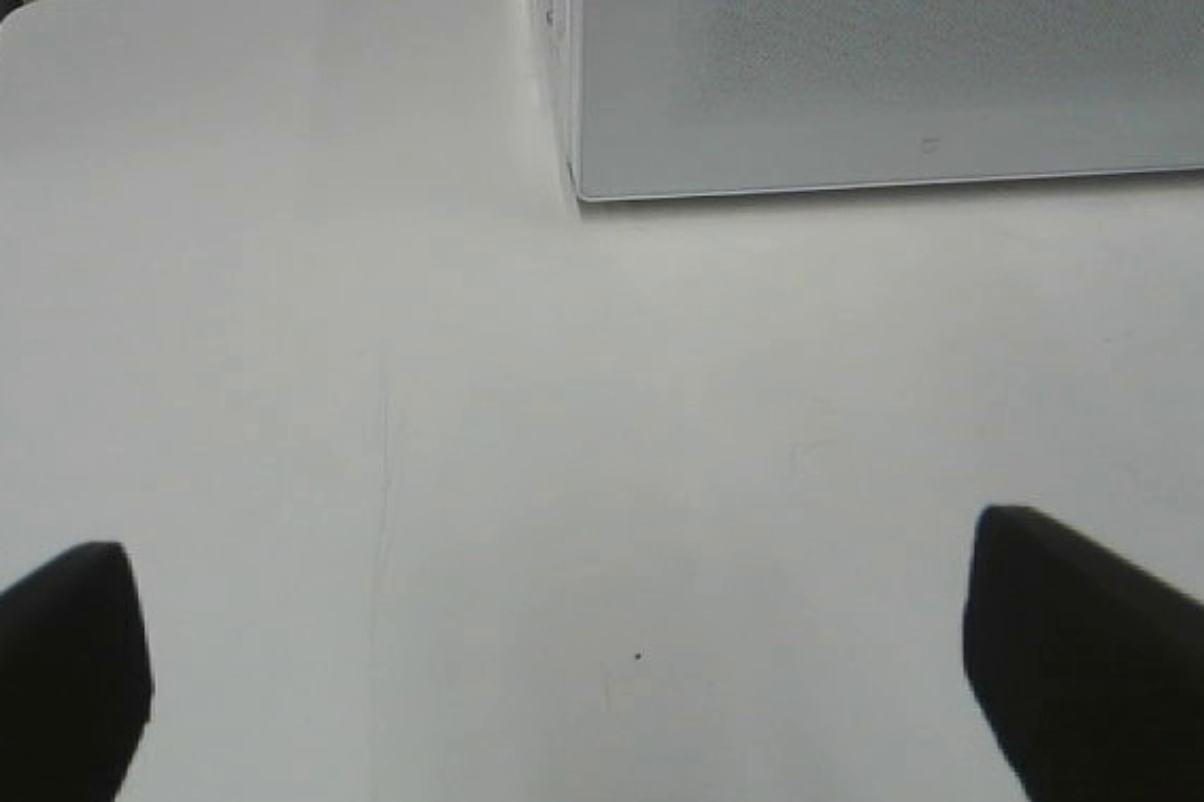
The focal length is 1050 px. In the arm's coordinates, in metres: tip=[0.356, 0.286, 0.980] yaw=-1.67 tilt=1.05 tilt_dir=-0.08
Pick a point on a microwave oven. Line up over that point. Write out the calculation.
Microwave oven: at (758, 32)
Spot straight below the gripper: below the image
Offset right in the image ≈ 0.085 m
Offset up in the image ≈ 0.348 m
Image right, in the arm's axes = (cos(yaw), sin(yaw)) = (cos(-1.67), sin(-1.67)) = (-0.099, -0.995)
Image up, in the arm's axes = (-sin(yaw), cos(yaw)) = (0.995, -0.099)
Move = offset right × image right + offset up × image up = 0.085 × (-0.099, -0.995) + 0.348 × (0.995, -0.099) = (0.338, -0.119) m
Goal = tip + move = (0.356, 0.286) + (0.338, -0.119) = (0.694, 0.167) m
Distance to move = √(0.338² + (-0.119)²) = 0.358 m
Lined up to begin with (within 0.02 m)? 0.358 ≥ 0.02, so no
